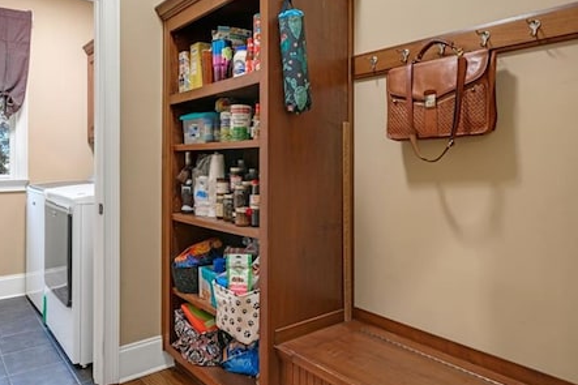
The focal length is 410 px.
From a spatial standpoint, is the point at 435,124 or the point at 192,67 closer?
the point at 435,124

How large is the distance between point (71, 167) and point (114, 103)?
2020mm

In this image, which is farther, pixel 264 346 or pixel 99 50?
pixel 99 50

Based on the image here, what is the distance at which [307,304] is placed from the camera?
1.75 m

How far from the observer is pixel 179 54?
2234mm

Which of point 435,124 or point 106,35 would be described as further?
point 106,35

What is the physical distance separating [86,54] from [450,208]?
11.4ft

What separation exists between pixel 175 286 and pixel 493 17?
6.25 ft

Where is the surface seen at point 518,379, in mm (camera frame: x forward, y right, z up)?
(1497, 740, -603)

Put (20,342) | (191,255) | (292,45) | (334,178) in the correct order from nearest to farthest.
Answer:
(292,45), (334,178), (191,255), (20,342)

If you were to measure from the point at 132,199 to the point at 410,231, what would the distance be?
1.41m

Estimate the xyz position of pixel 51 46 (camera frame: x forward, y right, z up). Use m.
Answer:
(3.50, -2.18, 1.34)

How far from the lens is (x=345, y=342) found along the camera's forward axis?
170cm

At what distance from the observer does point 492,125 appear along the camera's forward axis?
4.58ft

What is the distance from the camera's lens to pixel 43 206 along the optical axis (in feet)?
9.58

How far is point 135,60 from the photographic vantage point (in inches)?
83.9

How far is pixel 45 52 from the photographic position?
346 centimetres

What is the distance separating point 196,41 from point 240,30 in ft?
1.58

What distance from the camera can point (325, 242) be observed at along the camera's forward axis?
71.1 inches

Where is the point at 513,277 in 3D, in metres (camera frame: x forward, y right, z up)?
(1.49, 0.73, -0.27)

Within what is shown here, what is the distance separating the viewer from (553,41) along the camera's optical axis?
134 centimetres

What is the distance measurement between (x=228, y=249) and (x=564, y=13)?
1.57 m

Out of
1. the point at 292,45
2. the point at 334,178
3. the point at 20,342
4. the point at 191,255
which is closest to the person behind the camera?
the point at 292,45
